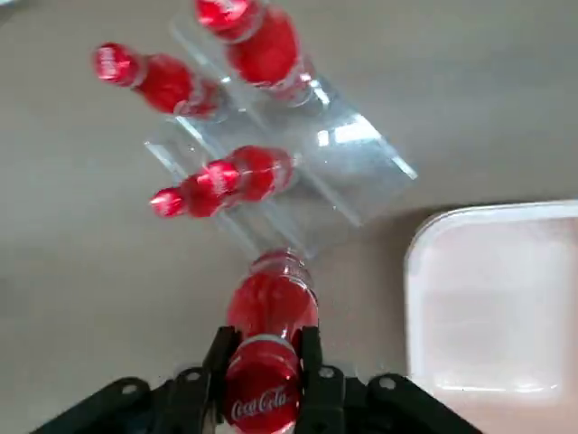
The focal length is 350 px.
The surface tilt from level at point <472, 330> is 0 deg.
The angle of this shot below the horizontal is 74 deg.
